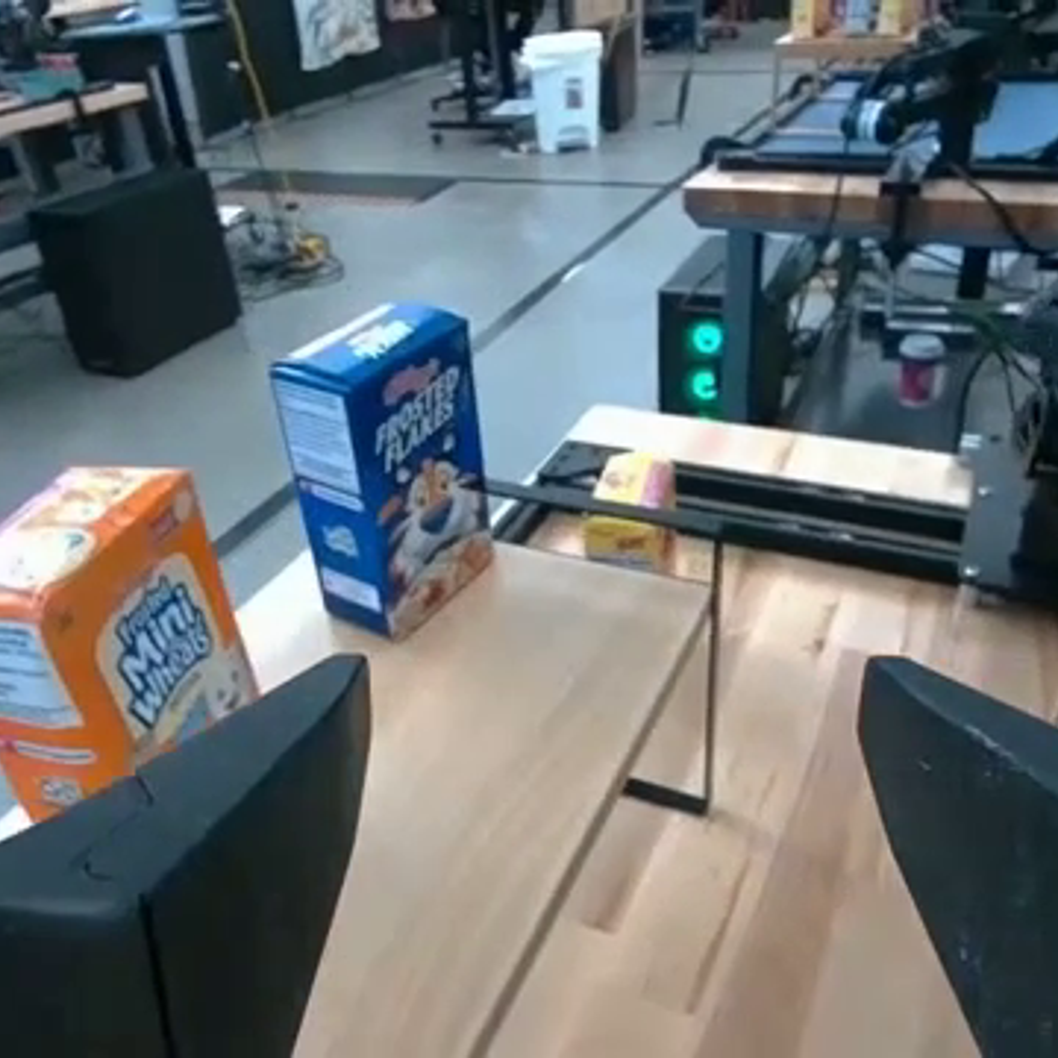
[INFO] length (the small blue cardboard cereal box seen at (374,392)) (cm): 13.1
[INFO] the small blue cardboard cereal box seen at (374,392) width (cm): 8.0
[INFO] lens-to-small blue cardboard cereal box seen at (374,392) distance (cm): 35.1
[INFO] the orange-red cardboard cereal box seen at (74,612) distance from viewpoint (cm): 25.0
